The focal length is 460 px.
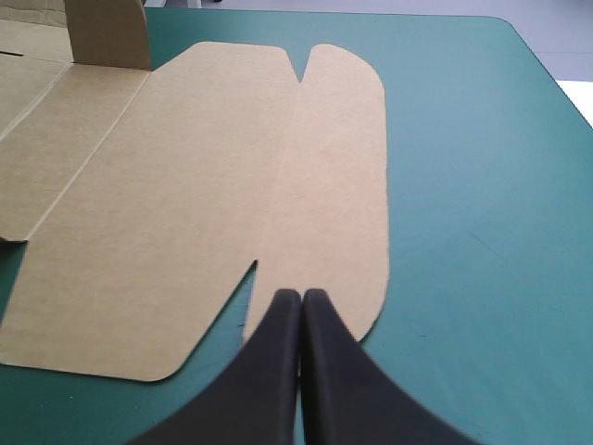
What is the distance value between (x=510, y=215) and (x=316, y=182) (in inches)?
6.67

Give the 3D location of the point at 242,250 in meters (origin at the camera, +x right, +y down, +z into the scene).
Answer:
(-0.042, 0.039, 0.358)

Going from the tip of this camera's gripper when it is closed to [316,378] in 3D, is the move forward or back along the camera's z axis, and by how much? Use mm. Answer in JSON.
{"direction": "back", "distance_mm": 41}

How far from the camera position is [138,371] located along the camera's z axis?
11.00 inches

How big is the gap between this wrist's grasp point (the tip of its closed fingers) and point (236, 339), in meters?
0.189

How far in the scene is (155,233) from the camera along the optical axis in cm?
37.5

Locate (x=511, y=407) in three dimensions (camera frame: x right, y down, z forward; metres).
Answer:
(0.128, 0.122, 0.273)

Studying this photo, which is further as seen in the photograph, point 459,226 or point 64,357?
point 459,226

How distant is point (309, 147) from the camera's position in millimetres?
454

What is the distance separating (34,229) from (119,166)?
0.095m

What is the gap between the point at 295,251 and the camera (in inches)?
13.94

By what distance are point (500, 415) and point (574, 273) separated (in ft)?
0.464

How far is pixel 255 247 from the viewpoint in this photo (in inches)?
14.16

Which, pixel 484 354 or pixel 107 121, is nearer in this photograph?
pixel 484 354

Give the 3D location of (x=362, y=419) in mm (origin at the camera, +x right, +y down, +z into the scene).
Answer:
(10, 31, 65)

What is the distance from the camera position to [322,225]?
0.376 m

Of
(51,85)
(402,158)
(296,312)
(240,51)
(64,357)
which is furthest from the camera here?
(240,51)

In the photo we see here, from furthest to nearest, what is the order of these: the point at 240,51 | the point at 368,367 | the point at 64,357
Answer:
the point at 240,51 → the point at 64,357 → the point at 368,367

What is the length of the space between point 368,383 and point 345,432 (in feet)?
0.054

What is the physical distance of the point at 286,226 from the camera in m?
0.375

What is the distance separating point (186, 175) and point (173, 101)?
0.116 meters

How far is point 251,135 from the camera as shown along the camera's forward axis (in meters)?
0.466

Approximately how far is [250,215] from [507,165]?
0.833 ft

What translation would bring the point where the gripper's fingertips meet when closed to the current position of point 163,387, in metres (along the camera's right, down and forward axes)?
(-0.079, 0.078, 0.151)

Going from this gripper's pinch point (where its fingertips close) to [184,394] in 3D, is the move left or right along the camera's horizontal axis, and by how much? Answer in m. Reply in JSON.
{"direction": "left", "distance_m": 0.066}

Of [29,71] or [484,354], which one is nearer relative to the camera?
[484,354]

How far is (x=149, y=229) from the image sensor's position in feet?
1.238
